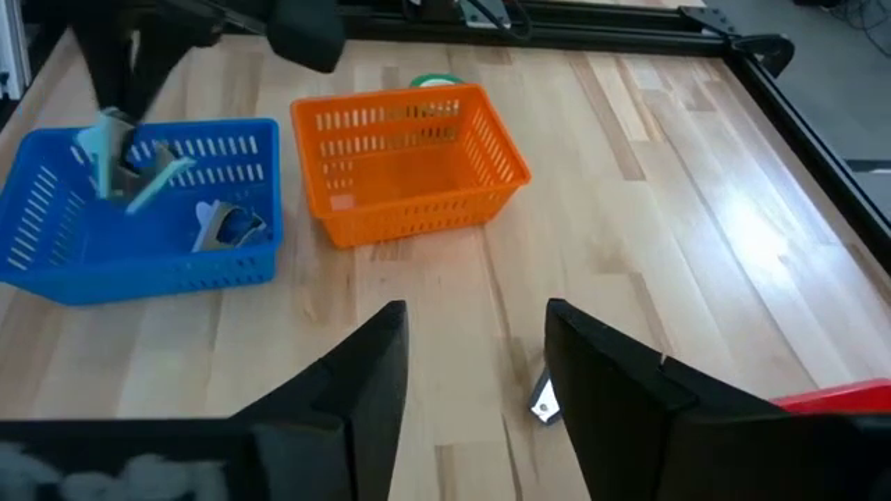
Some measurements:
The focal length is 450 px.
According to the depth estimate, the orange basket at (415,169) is 38.3 centimeters from the camera.
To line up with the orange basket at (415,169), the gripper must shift left.
